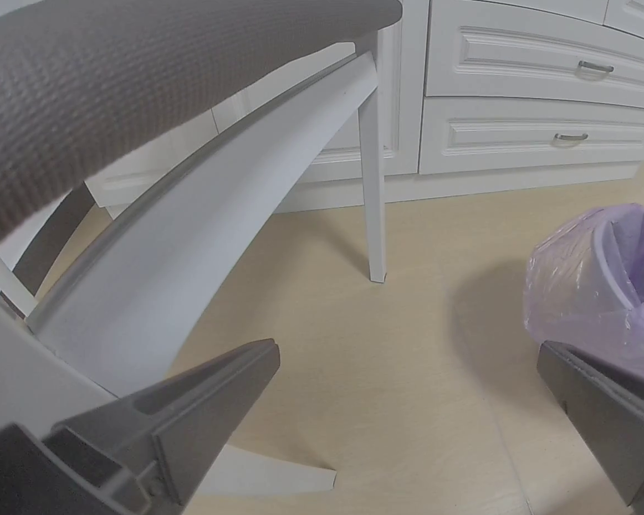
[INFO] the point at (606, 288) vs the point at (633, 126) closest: The point at (606, 288).
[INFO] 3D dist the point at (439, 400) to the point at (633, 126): 85.6cm.
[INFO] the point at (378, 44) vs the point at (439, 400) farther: The point at (439, 400).
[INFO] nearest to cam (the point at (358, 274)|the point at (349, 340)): The point at (349, 340).
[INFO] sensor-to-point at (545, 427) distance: 29.9cm.
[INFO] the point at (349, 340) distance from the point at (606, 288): 36.3cm.
